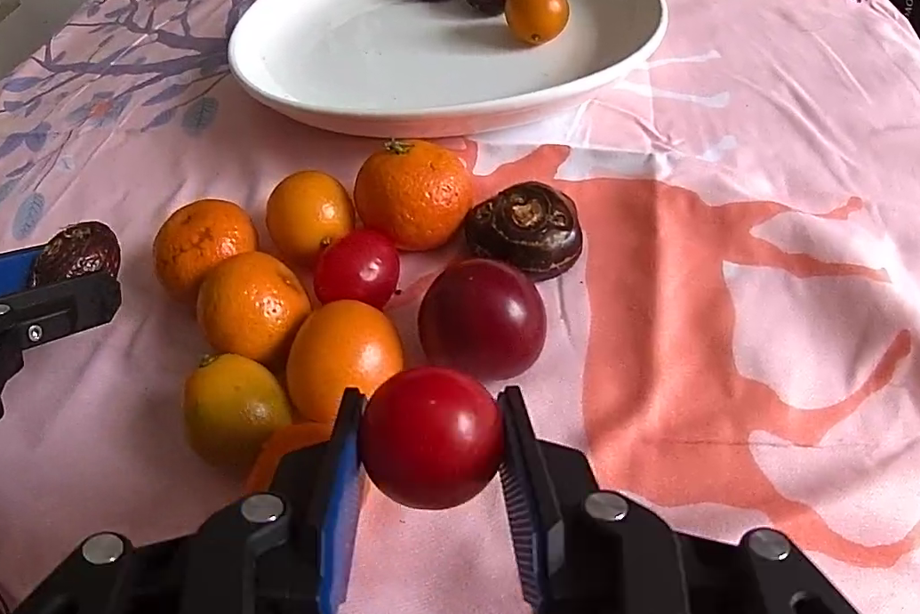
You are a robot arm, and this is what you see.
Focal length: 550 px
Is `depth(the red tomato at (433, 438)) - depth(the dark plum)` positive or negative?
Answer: negative
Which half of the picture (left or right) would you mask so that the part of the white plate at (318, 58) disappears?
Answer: left
